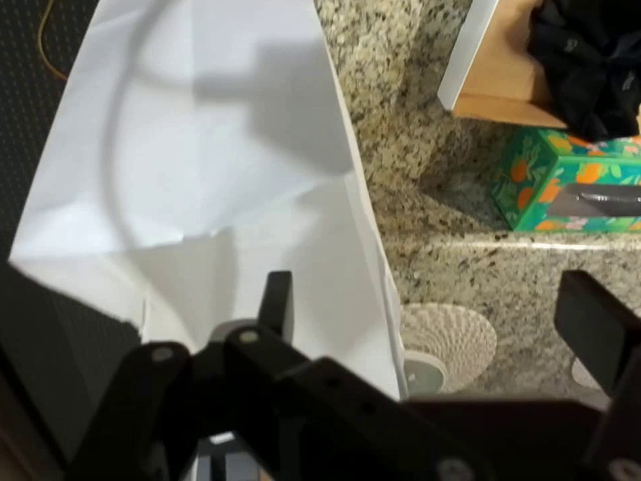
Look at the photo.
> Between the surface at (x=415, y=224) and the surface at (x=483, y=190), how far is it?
around 14.1 centimetres
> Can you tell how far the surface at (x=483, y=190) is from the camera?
around 68.9 centimetres
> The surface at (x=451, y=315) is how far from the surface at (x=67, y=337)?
around 197.2 centimetres
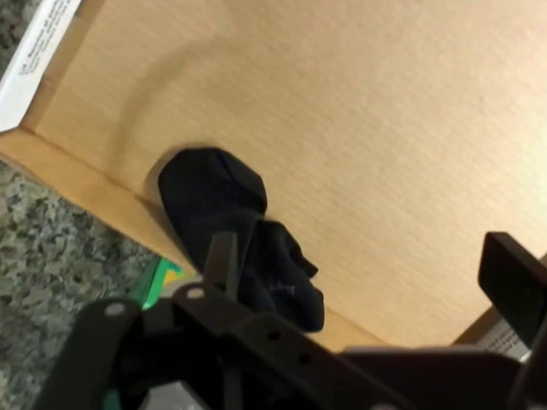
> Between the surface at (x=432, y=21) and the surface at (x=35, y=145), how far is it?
around 26.6 centimetres
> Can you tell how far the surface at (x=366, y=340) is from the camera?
around 36.7 centimetres
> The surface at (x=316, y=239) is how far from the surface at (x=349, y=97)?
around 10.7 centimetres
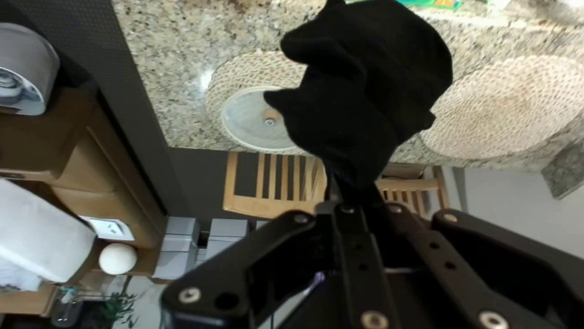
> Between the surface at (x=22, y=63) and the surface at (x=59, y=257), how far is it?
around 167.2 centimetres
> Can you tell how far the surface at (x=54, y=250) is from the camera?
around 259.1 centimetres
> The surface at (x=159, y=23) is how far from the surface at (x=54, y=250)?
around 266.7 centimetres
